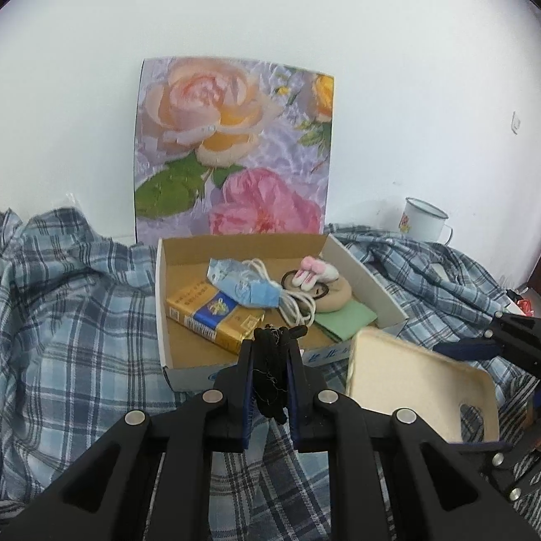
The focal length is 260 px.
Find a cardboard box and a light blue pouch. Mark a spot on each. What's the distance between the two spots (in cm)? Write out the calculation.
Cardboard box: at (180, 346), depth ≈ 21.9 cm
Light blue pouch: at (238, 280), depth ≈ 24.5 cm
Gap in the image plane ≈ 7.9 cm
Depth gap = 24.5 - 21.9 = 2.6 cm
Straight-line distance = sqrt(gap in the image plane^2 + depth gap^2) = sqrt(7.9^2 + 2.6^2) = 8.3 cm
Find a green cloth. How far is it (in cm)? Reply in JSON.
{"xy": [342, 323], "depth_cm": 26.1}
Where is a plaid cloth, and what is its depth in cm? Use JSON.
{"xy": [66, 356], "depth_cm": 16.5}
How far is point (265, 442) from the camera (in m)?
0.16
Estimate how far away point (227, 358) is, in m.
0.22
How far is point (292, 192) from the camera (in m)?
0.37
